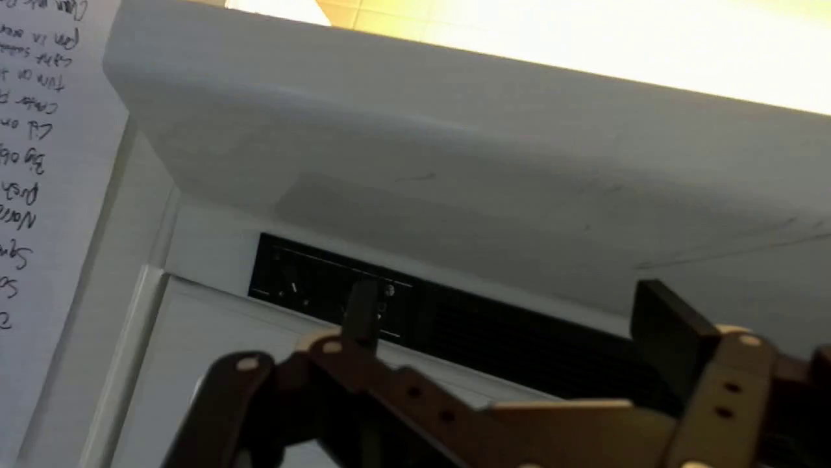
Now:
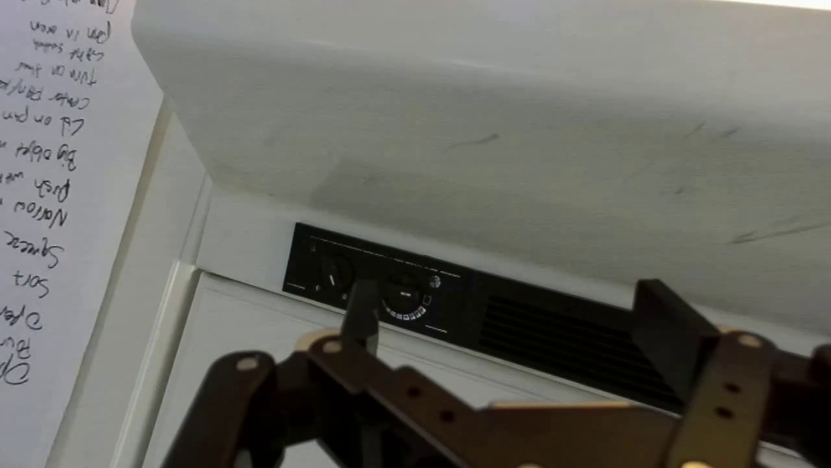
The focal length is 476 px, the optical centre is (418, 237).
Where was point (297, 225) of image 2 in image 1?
[262, 235]
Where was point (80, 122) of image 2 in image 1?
[48, 127]
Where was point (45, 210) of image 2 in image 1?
[13, 213]
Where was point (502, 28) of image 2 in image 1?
[436, 84]
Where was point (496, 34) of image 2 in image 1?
[430, 88]
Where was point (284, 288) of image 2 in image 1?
[250, 294]
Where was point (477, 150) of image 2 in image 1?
[419, 182]
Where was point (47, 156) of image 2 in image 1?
[14, 159]
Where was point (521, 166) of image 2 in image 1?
[458, 197]
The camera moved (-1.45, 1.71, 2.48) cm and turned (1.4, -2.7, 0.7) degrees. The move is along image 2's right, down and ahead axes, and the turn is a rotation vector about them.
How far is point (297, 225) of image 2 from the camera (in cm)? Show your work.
Match in image 1: (262, 235)
Lens distortion: small
Corrected for the turn = (262, 235) rotated by (-1.4, 2.7, -0.7) degrees = (287, 248)
Shift in y = 248 - 225 = 23 px
Pixels from centre = 248 - 237 = 11 px
Depth = (focal length × move down - pixels from centre × move ahead) / shift = (476 × 1.71 - 11 × 2.48) / 23 = (813.96 - 27.28) / 23 = 786.68 / 23 = 34.2 cm
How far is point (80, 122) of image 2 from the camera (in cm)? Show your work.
Match in image 1: (48, 127)
Lens distortion: small
Corrected for the turn = (48, 127) rotated by (-1.4, 2.7, -0.7) degrees = (83, 147)
Shift in y = 147 - 122 = 25 px
Pixels from centre = 147 - 237 = -90 px
Depth = (focal length × move down - pixels from centre × move ahead) / shift = (476 × 1.71 - (-90) × 2.48) / 25 = (813.96 - (-223.2)) / 25 = 1037.16 / 25 = 41.5 cm
